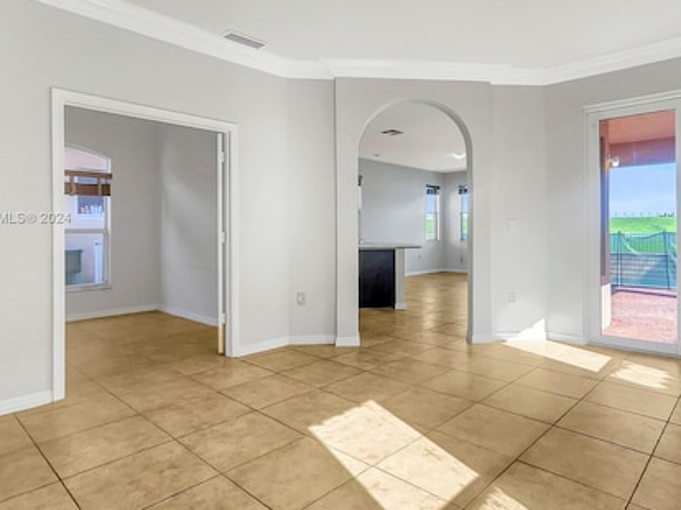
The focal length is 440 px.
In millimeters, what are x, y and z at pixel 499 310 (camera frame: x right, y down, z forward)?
(1736, 579, 4642)

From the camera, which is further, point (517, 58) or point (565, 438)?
point (517, 58)

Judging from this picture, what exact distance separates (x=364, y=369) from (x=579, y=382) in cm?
173

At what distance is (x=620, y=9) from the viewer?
3011 mm

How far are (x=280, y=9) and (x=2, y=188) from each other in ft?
7.41

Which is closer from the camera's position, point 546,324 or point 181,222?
point 546,324

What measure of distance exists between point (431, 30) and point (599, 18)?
1351mm

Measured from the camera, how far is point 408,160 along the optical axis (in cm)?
1045

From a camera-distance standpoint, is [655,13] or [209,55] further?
[209,55]

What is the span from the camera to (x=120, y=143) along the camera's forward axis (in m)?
6.44

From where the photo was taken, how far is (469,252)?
4597mm

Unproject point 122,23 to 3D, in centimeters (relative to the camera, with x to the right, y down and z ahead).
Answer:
(-166, -180, 345)

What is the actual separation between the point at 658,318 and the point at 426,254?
8.05 m

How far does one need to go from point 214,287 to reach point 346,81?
121 inches

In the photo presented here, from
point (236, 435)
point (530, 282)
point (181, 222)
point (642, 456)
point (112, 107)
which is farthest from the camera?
point (181, 222)

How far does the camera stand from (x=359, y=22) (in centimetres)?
345

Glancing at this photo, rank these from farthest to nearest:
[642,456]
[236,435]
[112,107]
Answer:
[112,107], [236,435], [642,456]

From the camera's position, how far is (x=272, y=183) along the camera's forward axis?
4.49 m

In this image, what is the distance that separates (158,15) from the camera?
3509mm

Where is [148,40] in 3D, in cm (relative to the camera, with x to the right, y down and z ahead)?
(-153, -175, 361)

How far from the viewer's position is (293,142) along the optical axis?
4.54m

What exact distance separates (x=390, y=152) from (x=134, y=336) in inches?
241

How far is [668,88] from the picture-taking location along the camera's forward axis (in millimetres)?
3620
